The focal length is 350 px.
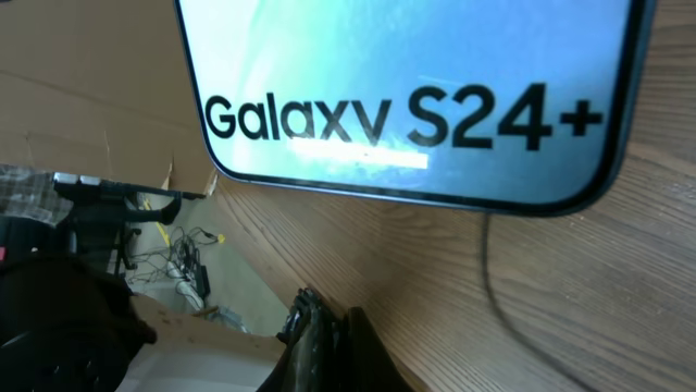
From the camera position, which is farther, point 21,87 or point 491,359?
point 21,87

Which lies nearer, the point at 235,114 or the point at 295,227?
the point at 235,114

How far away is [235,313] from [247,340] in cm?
200.1

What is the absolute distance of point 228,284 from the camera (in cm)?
225.6

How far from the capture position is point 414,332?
45.7 cm

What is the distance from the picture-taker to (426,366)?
44.0cm

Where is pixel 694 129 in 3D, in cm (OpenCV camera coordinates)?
(30.5, -5.7, 30.6)

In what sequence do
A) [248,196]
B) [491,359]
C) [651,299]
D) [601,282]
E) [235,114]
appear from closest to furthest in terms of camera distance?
[235,114] → [651,299] → [601,282] → [491,359] → [248,196]

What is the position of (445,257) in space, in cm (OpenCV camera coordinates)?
(12.6, 7.9, 44.3)

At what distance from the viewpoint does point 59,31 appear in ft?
1.778

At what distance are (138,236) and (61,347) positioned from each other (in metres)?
3.726

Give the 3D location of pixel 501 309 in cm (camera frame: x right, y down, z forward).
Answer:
(17.5, 12.8, 39.0)

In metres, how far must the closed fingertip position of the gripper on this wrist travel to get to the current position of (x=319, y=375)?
0.035

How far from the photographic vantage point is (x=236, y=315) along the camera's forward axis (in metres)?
2.154

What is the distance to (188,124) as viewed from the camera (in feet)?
2.458

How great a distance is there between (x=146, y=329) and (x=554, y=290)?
0.370 metres

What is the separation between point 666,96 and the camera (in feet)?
1.051

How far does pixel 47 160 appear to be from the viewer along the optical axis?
604 millimetres

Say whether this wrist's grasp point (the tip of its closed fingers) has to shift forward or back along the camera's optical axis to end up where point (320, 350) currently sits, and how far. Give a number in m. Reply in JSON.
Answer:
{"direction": "back", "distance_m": 0.026}

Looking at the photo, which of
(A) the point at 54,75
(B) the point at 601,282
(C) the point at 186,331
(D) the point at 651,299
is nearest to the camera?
(C) the point at 186,331

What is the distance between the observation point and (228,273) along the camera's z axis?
7.419 ft

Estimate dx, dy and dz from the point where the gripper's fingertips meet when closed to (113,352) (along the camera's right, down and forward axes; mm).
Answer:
(-132, 55, 105)

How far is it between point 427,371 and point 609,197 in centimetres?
28.4

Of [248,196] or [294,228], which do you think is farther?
[248,196]

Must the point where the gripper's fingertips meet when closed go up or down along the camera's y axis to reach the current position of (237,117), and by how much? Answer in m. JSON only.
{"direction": "up", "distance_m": 0.062}

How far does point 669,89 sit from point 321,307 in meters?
0.498

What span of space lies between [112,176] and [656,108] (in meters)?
0.832
